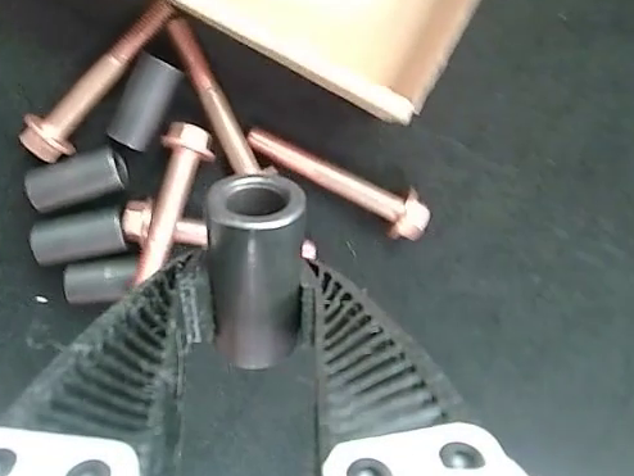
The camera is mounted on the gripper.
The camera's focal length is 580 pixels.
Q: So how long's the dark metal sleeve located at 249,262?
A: 4.0 centimetres
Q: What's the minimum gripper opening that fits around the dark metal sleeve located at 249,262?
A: 1.8 centimetres
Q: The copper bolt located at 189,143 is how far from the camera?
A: 22.0 centimetres
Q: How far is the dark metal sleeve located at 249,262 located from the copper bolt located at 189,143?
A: 11.7 centimetres
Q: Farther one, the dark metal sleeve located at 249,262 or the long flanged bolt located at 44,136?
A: the long flanged bolt
